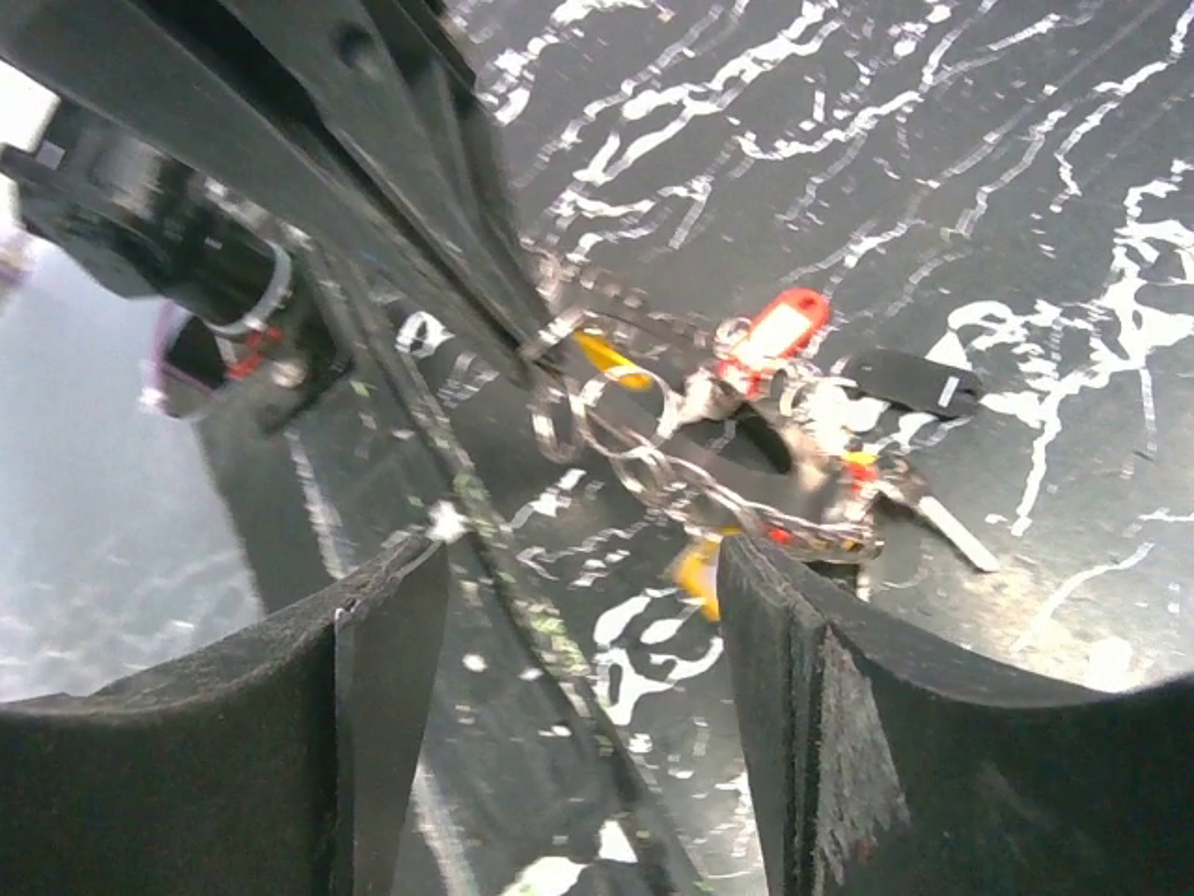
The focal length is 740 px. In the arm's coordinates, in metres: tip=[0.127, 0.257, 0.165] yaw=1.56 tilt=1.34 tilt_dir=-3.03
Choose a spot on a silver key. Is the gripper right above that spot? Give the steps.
Silver key: at (902, 484)
Spot straight below the gripper: (745, 649)
Error right in the image: about 0.063 m
Error up in the image: about 0.051 m
Image right, in the arm's axes = (cos(yaw), sin(yaw)) = (cos(1.56), sin(1.56)) = (0.011, 1.000)
Image up, in the arm's axes = (-sin(yaw), cos(yaw)) = (-1.000, 0.011)
Move = error right * image right + error up * image up = 0.063 * (0.011, 1.000) + 0.051 * (-1.000, 0.011) = (-0.050, 0.064) m
Goal = tip + move = (0.127, 0.257) + (-0.050, 0.064) = (0.077, 0.321) m
Distance to move = sqrt((-0.050)^2 + 0.064^2) = 0.081 m
Lined up (within 0.02 m)? 0.081 >= 0.02, so no
